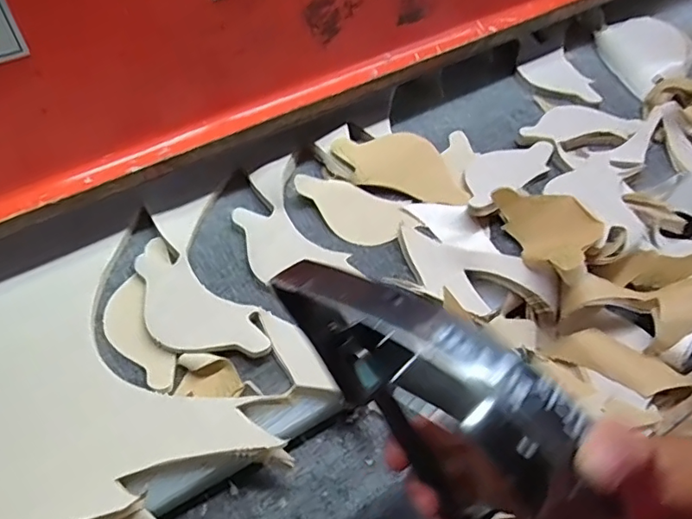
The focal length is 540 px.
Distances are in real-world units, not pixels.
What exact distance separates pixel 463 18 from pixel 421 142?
0.507ft

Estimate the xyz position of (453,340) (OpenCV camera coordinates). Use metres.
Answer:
(0.050, 0.038, 0.257)

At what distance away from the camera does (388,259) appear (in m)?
0.582

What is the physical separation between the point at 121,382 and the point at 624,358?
47.0 centimetres

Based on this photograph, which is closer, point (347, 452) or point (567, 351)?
point (347, 452)

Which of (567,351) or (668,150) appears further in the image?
(668,150)

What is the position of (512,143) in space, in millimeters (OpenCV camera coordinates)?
(203, -142, 682)

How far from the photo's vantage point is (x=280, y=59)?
22.25 inches

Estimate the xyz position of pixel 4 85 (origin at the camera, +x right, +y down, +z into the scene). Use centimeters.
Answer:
(-26.7, -13.6, 41.4)

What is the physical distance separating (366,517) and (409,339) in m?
0.245

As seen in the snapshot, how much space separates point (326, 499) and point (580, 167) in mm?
466

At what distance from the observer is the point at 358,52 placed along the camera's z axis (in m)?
0.600

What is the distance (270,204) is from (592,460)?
429 mm

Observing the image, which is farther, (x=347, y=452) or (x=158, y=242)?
(x=158, y=242)

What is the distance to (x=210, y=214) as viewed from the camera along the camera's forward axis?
60.0cm

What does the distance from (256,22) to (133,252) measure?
10.30 inches

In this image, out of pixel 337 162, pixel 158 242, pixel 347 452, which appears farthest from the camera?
pixel 337 162

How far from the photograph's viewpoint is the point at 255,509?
46.2 centimetres

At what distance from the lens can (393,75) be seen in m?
0.633

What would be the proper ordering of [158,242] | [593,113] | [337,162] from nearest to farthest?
[158,242] → [337,162] → [593,113]

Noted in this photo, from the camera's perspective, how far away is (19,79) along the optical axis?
414 millimetres

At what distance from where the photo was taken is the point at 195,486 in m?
0.430

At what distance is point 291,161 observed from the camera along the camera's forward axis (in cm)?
62.3
